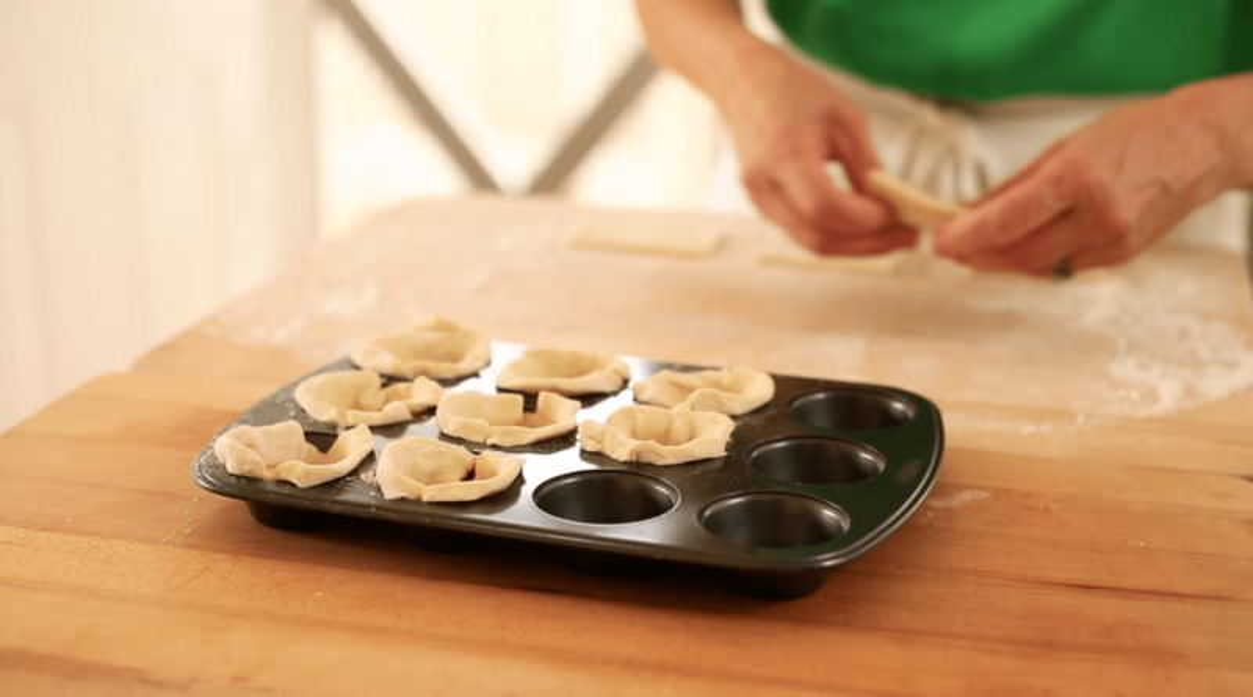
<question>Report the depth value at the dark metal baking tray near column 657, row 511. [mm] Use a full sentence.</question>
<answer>Along the camera's viewing axis, the dark metal baking tray near column 657, row 511 is 841 mm out.</answer>
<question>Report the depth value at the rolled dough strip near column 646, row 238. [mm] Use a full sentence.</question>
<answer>Along the camera's viewing axis, the rolled dough strip near column 646, row 238 is 1321 mm out.</answer>
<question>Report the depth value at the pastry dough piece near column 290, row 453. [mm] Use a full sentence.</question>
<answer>Along the camera's viewing axis, the pastry dough piece near column 290, row 453 is 864 mm out.</answer>
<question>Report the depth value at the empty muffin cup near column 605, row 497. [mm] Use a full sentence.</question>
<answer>Along the camera's viewing axis, the empty muffin cup near column 605, row 497 is 849 mm out.</answer>
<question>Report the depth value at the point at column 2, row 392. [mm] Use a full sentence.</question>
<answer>Along the camera's viewing axis, the point at column 2, row 392 is 1555 mm out.</answer>
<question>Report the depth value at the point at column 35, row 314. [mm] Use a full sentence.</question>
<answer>Along the camera's viewing axis, the point at column 35, row 314 is 1578 mm out.</answer>
